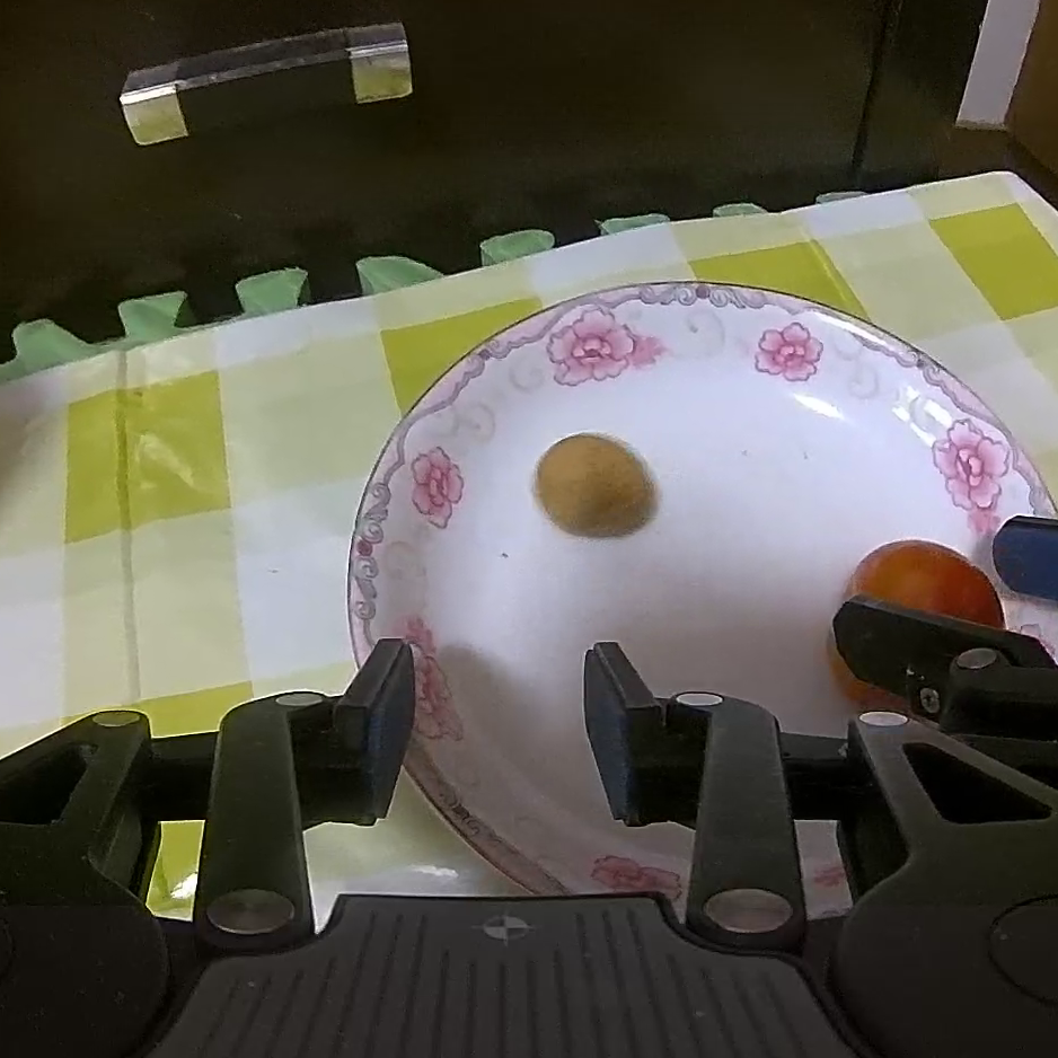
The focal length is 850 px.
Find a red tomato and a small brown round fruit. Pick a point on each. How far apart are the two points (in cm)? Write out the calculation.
Red tomato: at (910, 573), depth ~ 17.5 cm
Small brown round fruit: at (591, 482), depth ~ 23.2 cm
Offset across the image ~ 7.1 cm
Depth offset = 23.2 - 17.5 = 5.7 cm
Straight-line distance = sqrt(offset across the image**2 + depth offset**2) = sqrt(7.1**2 + 5.7**2) = 9.1 cm
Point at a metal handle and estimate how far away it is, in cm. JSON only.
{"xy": [352, 64], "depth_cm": 23.2}
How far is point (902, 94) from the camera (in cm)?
29.1
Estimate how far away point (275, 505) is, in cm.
24.2
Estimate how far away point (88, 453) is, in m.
0.253
